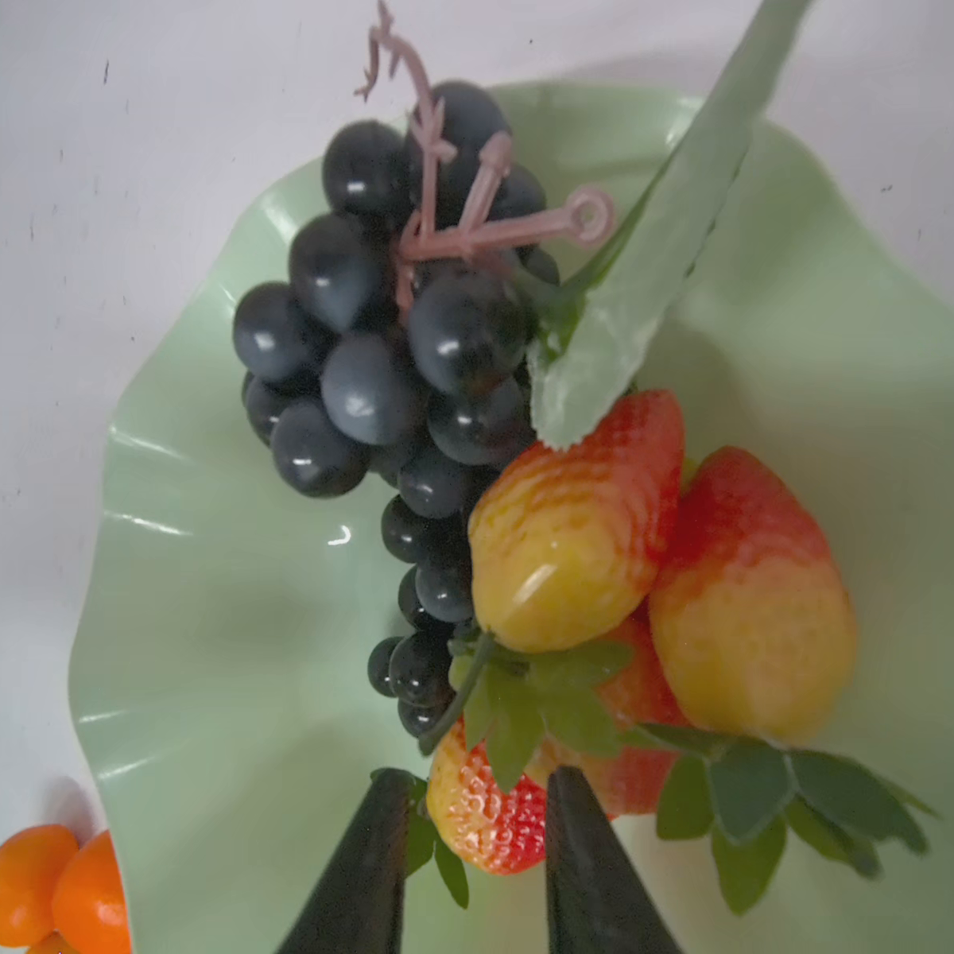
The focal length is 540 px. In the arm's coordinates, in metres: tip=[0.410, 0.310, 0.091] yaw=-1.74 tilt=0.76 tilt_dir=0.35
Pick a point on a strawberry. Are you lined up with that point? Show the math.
Strawberry: at (485, 827)
Spot straight below the gripper: (475, 769)
Gap right in the image ≈ -0.006 m
Gap up in the image ≈ -0.019 m
Image right, in the arm's axes = (cos(yaw), sin(yaw)) = (cos(-1.74), sin(-1.74)) = (-0.168, -0.986)
Image up, in the arm's axes = (-sin(yaw), cos(yaw)) = (0.986, -0.168)
Move = gap right · image right + gap up · image up = -0.006 · (-0.168, -0.986) + (-0.019) · (0.986, -0.168) = (-0.018, 0.009) m
Target = tip + move = (0.410, 0.310) + (-0.018, 0.009) = (0.392, 0.319) m
Length of the move = √((-0.018)² + 0.009²) = 0.02012 m
Lined up (within 0.02 m)? 0.02012 ≥ 0.02, so no
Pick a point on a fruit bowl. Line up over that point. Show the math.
Fruit bowl: at (184, 618)
Spot straight below the gripper: (475, 769)
Gap right in the image ≈ -0.109 m
Gap up in the image ≈ 0.023 m
Image right, in the arm's axes = (cos(yaw), sin(yaw)) = (cos(-1.74), sin(-1.74)) = (-0.168, -0.986)
Image up, in the arm's axes = (-sin(yaw), cos(yaw)) = (0.986, -0.168)
Move = gap right · image right + gap up · image up = -0.109 · (-0.168, -0.986) + 0.023 · (0.986, -0.168) = (0.041, 0.104) m
Target = tip + move = (0.410, 0.310) + (0.041, 0.104) = (0.451, 0.414) m
Length of the move = √(0.041² + 0.104²) = 0.112 m
Lined up to begin with (within 0.02 m)? 0.112 ≥ 0.02, so no
